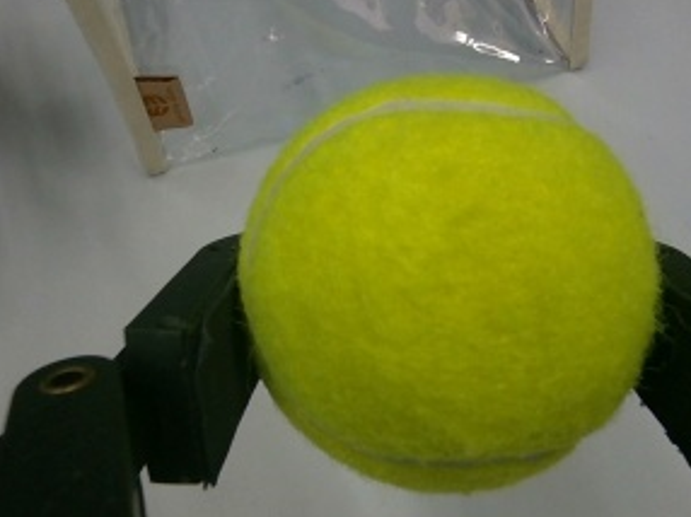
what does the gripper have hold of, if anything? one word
ball
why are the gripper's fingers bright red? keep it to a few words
they're not red, they're black
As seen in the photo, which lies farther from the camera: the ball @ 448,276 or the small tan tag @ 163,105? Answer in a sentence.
For the ball @ 448,276 versus the small tan tag @ 163,105, the deeper object is the small tan tag.
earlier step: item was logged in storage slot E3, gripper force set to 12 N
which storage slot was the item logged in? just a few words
slot E3
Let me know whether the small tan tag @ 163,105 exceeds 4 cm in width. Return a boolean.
False
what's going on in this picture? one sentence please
a dark gripper is holding a fuzzy yellow-green tennis ball above a pale surface, with a clear plastic pouch with cream edging lying behind it.
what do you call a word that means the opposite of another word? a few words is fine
an antonym
